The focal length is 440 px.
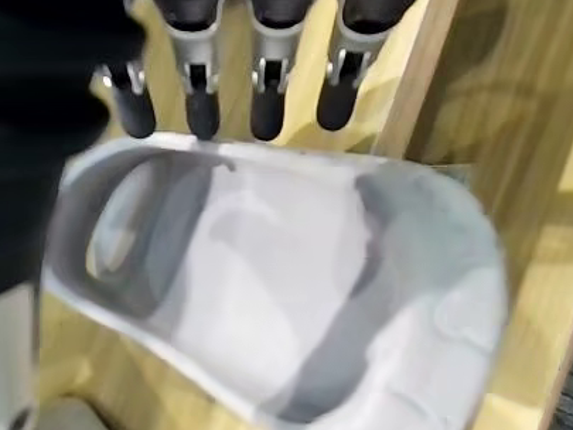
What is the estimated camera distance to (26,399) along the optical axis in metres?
0.080

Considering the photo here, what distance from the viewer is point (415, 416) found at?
0.109m

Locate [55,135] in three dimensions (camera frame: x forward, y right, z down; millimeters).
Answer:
(53, -29, -10)

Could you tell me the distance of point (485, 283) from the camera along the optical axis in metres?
0.109

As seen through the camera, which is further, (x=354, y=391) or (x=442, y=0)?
(x=442, y=0)

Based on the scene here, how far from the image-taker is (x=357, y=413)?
0.377 feet

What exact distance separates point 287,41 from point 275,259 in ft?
0.256

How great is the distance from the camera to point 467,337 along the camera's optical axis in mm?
108

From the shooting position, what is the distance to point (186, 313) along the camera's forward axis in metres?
0.191

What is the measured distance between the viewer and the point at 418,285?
0.373 ft

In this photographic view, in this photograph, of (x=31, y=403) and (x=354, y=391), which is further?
(x=354, y=391)

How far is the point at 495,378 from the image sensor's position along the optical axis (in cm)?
28.9

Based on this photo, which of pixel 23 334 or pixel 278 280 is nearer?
pixel 23 334

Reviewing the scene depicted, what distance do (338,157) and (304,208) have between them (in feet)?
0.108

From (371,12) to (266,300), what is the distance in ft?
0.345

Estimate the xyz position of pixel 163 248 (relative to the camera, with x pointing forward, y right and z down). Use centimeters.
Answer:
(21.2, -6.0, 1.6)

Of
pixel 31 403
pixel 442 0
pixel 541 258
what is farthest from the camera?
pixel 541 258

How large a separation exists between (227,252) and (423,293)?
92 mm

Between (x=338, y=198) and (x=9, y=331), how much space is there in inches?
3.94

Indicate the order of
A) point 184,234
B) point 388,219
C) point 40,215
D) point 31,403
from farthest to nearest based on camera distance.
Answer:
point 184,234 → point 388,219 → point 31,403 → point 40,215

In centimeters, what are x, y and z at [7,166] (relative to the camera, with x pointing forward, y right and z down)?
(5.1, -3.4, -0.6)

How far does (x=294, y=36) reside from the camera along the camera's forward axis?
121mm

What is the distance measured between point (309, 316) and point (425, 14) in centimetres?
10.5
